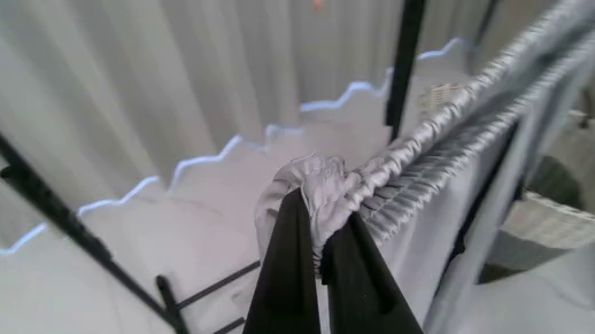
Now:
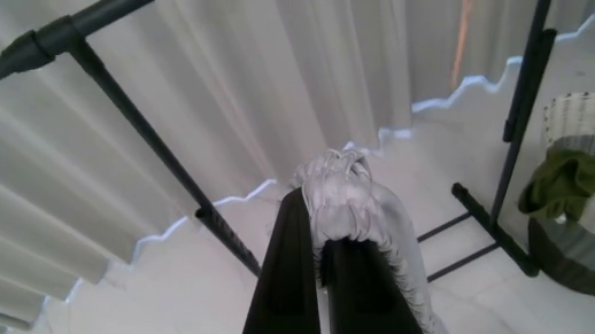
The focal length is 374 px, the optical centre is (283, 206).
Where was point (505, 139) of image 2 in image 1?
[386, 120]
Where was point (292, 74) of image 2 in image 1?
[168, 53]
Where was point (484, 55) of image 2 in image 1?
[368, 63]
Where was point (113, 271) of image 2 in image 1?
out of view
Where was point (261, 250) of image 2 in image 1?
[135, 258]
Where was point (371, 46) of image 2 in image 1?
[256, 34]
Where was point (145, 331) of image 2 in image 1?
out of view
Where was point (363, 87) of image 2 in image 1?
[249, 78]
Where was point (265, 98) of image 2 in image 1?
[138, 79]
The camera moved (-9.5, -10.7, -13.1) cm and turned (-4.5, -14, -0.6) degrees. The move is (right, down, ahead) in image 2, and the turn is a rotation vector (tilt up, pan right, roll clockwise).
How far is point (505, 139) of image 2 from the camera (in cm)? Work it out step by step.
In image 1: (386, 120)
Lens distortion: small
Without the rotation = (386, 120) rotated by (4.5, 14, 0.6) degrees = (499, 79)
Parallax in y = 79 − 139 = -60 px
Pixels from centre = 79 − 206 = -127 px
Depth = (focal length × move down − pixels from centre × move ahead) ÷ parallax = (374 × (-10.7) − (-127) × (-13.1)) ÷ (-60) = (-4001.8 − 1663.7) ÷ (-60) = -5665.5 ÷ (-60) = 94.4 cm
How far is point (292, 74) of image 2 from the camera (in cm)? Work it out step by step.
In image 1: (168, 53)
Lens distortion: small
Without the rotation = (168, 53) rotated by (4.5, 14, 0.6) degrees = (262, 24)
Parallax in y = 24 − 74 = -50 px
Pixels from centre = 24 − 206 = -182 px
Depth = (focal length × move down − pixels from centre × move ahead) ÷ parallax = (374 × (-10.7) − (-182) × (-13.1)) ÷ (-50) = (-4001.8 − 2384.2) ÷ (-50) = -6386 ÷ (-50) = 127.7 cm
